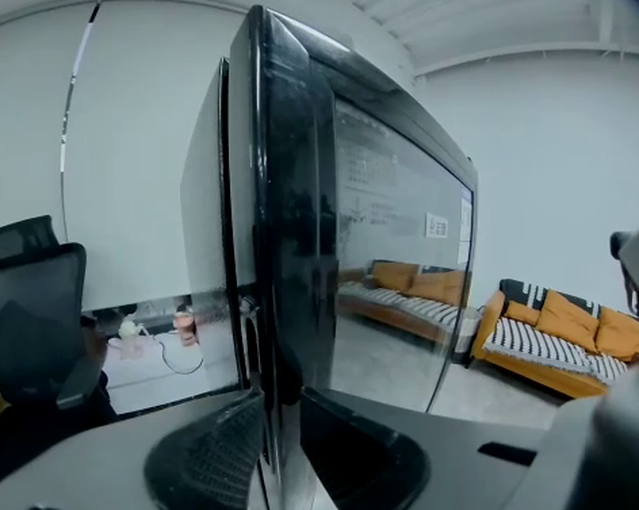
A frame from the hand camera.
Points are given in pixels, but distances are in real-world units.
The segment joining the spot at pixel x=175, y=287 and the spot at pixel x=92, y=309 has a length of 46.1 cm.
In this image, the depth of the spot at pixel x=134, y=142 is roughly 70.8 cm.
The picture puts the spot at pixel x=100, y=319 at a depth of 67.4 cm.
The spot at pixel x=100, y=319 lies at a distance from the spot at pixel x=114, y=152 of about 89.4 cm.
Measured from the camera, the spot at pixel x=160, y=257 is 85.2 cm away.
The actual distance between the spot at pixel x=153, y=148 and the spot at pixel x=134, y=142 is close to 10.2 cm.
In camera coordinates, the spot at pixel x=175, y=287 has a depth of 90.8 cm.
